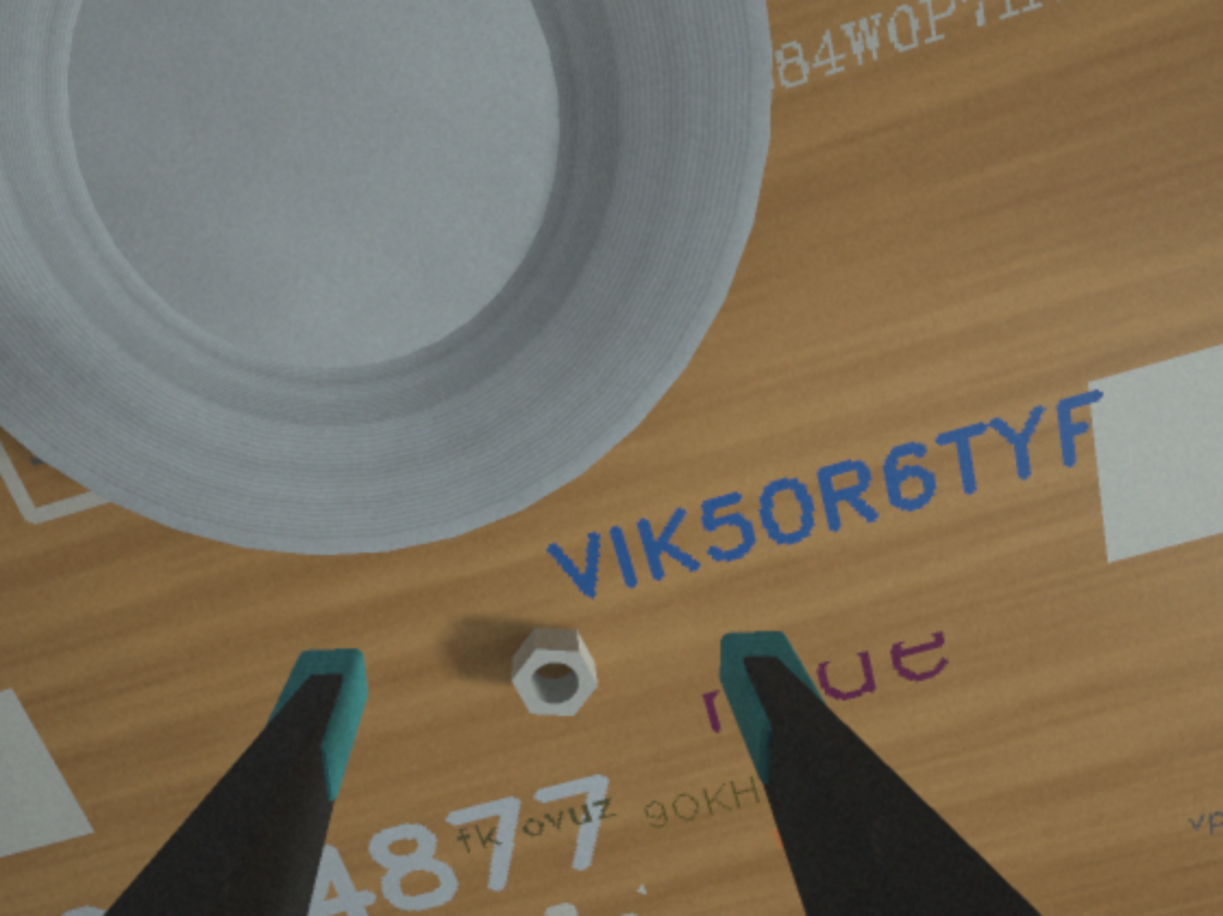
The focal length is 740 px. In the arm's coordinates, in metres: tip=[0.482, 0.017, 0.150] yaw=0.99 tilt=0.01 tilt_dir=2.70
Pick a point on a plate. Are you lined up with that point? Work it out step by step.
Plate: pixel (303, 172)
Where the gripper would land: (534, 471)
Error right in the picture: about -0.039 m
Error up in the picture: about 0.062 m
Picture right, in the arm's axes = (cos(yaw), sin(yaw)) = (cos(0.99), sin(0.99)) = (0.549, 0.836)
Picture up, in the arm's axes = (-sin(yaw), cos(yaw)) = (-0.836, 0.549)
Move = error right * picture right + error up * picture up = -0.039 * (0.549, 0.836) + 0.062 * (-0.836, 0.549) = (-0.073, 0.001) m
Goal = tip + move = (0.482, 0.017) + (-0.073, 0.001) = (0.409, 0.018) m
Length of the move = sqrt((-0.073)^2 + 0.001^2) = 0.073 m
Lined up (within 0.02 m)? 0.073 >= 0.02, so no
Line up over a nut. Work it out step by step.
Nut: pixel (562, 688)
Where the gripper would land: (534, 471)
Error right in the picture: about 0.004 m
Error up in the picture: about -0.050 m
Picture right, in the arm's axes = (cos(yaw), sin(yaw)) = (cos(0.99), sin(0.99)) = (0.549, 0.836)
Picture up, in the arm's axes = (-sin(yaw), cos(yaw)) = (-0.836, 0.549)
Move = error right * picture right + error up * picture up = 0.004 * (0.549, 0.836) + (-0.050) * (-0.836, 0.549) = (0.044, -0.024) m
Goal = tip + move = (0.482, 0.017) + (0.044, -0.024) = (0.526, -0.007) m
Length of the move = sqrt(0.044^2 + (-0.024)^2) = 0.050 m
Lined up before the move (within 0.02 m)? 0.050 >= 0.02, so no
